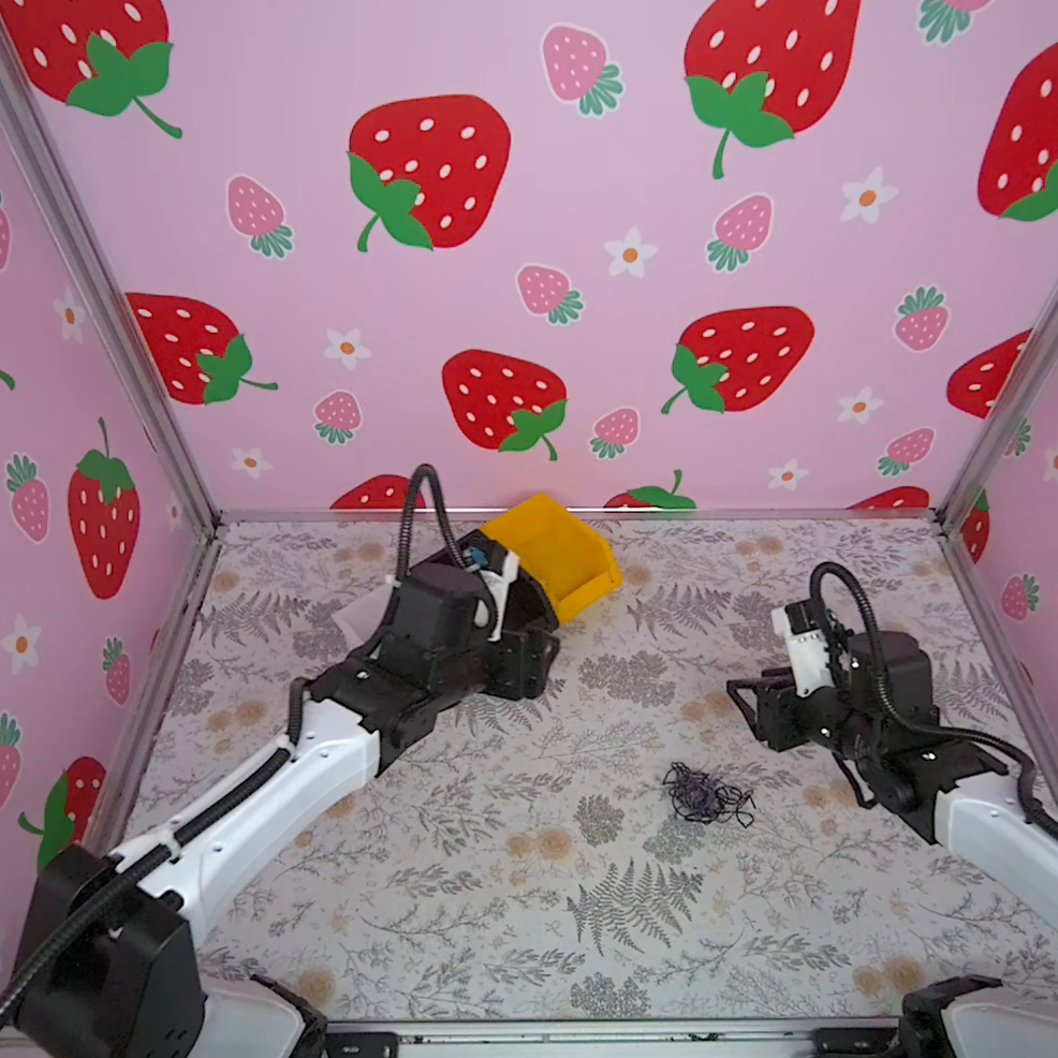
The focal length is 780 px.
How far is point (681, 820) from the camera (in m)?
0.914
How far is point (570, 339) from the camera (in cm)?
104.1
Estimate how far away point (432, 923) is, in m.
0.847
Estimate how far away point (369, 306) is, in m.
1.007
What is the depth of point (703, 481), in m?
1.226
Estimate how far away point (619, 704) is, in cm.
101.9
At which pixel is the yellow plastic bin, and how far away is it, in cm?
(577, 563), 110.4 cm
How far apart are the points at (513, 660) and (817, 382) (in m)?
0.660
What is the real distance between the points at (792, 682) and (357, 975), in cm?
53.8
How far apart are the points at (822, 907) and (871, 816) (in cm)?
13.3
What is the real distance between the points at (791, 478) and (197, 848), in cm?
102.7
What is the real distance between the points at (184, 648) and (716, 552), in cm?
78.4
